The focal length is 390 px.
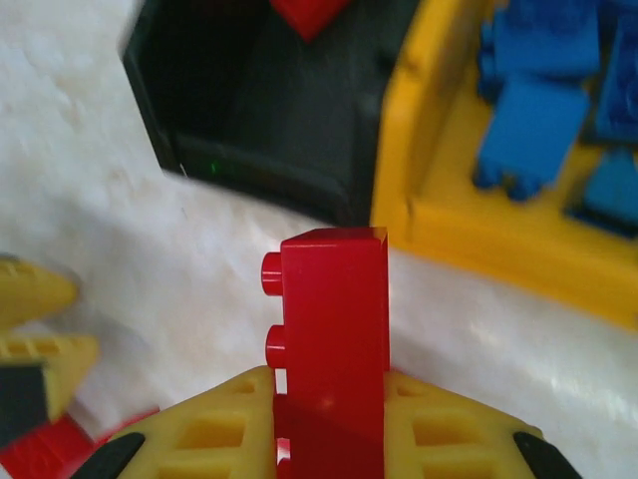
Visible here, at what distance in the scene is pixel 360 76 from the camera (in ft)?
0.709

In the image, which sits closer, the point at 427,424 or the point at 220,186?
the point at 427,424

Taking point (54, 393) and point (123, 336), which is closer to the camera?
point (54, 393)

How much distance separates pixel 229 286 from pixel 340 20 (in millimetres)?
166

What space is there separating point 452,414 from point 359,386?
17 mm

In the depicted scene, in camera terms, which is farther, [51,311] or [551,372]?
[51,311]

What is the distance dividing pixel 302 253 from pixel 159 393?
0.201m

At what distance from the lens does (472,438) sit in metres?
0.068

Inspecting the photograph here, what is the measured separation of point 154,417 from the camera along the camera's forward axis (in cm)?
6.8

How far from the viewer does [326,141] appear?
217 millimetres

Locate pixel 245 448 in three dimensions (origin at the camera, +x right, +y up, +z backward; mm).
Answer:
(-11, -32, -60)

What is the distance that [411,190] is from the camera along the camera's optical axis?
159 millimetres

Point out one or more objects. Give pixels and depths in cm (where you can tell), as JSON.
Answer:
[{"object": "red lego", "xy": [334, 309], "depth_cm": 7.5}, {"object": "orange-yellow bin", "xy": [419, 160]}, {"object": "black bin", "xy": [289, 110], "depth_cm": 22.6}]

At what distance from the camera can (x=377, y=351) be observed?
0.243 feet

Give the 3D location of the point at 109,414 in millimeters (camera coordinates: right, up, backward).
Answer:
(-129, -105, -239)

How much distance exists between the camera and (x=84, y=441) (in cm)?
23.1

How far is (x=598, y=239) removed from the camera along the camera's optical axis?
173mm

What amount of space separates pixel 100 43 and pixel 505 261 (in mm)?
303
